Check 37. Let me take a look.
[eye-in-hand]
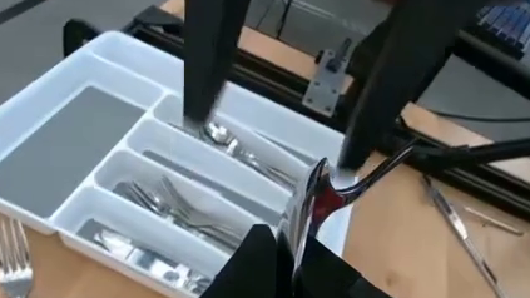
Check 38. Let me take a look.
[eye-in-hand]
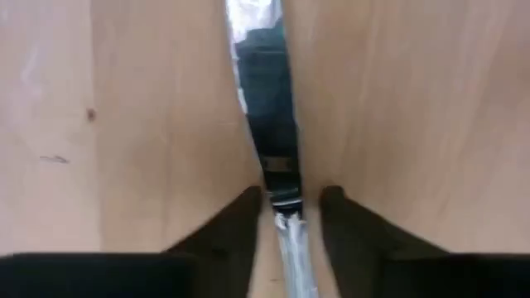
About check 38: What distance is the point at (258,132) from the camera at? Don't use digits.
seventy millimetres

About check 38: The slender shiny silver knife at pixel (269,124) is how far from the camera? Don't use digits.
seventy millimetres

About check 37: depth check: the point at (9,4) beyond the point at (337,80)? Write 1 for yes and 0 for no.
1

